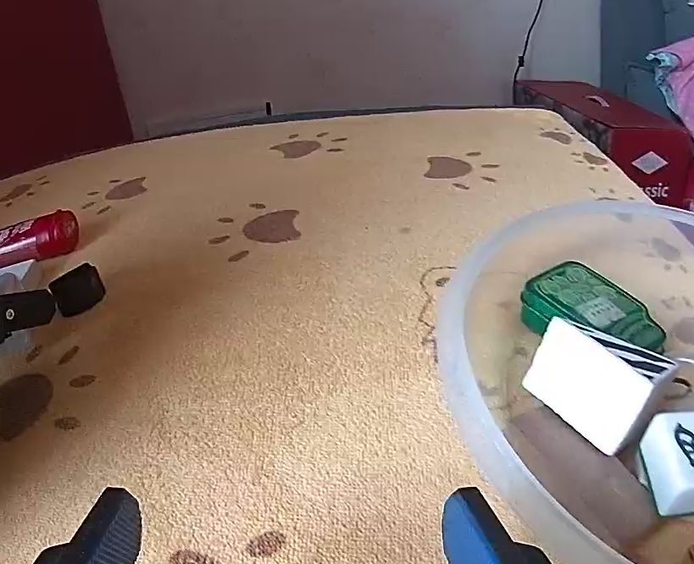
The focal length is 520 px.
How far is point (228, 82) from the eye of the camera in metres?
1.53

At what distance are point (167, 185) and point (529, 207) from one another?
0.28 m

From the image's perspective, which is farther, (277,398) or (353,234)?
(353,234)

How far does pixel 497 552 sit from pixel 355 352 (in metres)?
0.15

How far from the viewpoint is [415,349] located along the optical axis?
225 mm

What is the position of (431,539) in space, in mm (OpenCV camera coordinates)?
(29, 81, 151)

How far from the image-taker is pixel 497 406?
195 mm

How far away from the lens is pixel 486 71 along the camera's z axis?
1.52 meters

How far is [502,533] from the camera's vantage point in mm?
90

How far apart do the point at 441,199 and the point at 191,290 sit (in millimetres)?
171

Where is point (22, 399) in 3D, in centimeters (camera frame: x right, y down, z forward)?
(-15.9, 5.3, 21.6)

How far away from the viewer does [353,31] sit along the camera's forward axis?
1463mm

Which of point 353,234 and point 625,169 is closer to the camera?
point 353,234

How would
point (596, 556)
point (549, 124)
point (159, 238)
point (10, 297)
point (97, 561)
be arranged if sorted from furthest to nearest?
1. point (549, 124)
2. point (159, 238)
3. point (10, 297)
4. point (596, 556)
5. point (97, 561)

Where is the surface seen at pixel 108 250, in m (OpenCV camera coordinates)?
(-0.158, -0.025, 0.326)

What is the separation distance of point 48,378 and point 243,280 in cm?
11.5

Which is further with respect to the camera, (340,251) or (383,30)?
(383,30)

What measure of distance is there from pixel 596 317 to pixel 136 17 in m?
1.62

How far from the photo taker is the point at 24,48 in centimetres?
88.8

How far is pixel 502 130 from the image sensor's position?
0.45 m

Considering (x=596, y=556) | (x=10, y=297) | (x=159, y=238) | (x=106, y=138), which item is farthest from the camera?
(x=106, y=138)

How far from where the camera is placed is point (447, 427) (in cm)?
18.9

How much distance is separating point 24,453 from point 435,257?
0.751 ft
